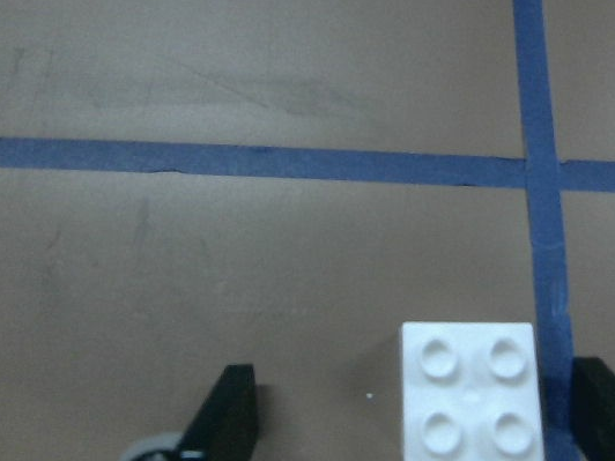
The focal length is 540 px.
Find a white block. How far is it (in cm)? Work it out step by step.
Pixel: (471, 380)
Opposite edges: (404, 391), (538, 391)
Size in pixels = 538 - 404 = 134 px
Physical size: about 3.2 cm
Distance from the camera = focal length * physical size / size in pixels = 540 * 3.2 / 134 = 12.9 cm
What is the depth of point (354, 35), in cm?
18.3
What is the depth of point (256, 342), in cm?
14.9
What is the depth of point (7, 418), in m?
0.142
